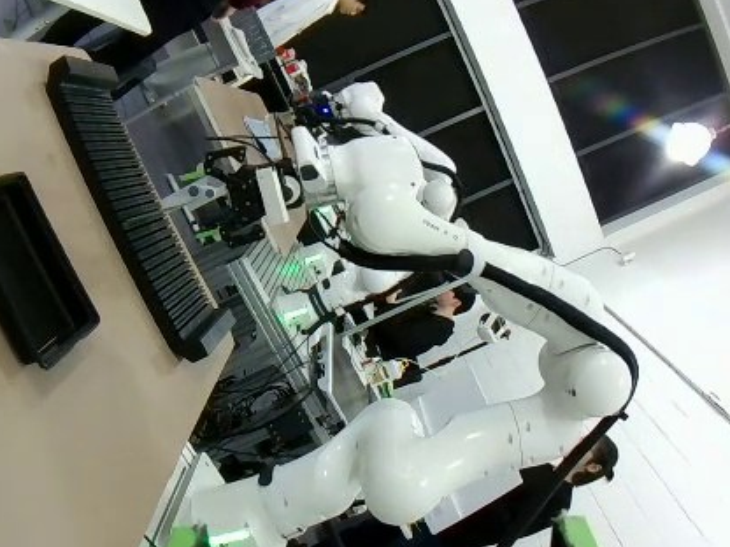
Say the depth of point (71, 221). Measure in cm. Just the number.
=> 73.9
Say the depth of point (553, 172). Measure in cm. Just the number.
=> 488.3
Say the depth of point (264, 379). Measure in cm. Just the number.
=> 242.7
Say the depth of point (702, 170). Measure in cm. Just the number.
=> 481.5
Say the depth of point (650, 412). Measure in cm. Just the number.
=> 310.8
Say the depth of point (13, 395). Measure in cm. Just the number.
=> 50.1
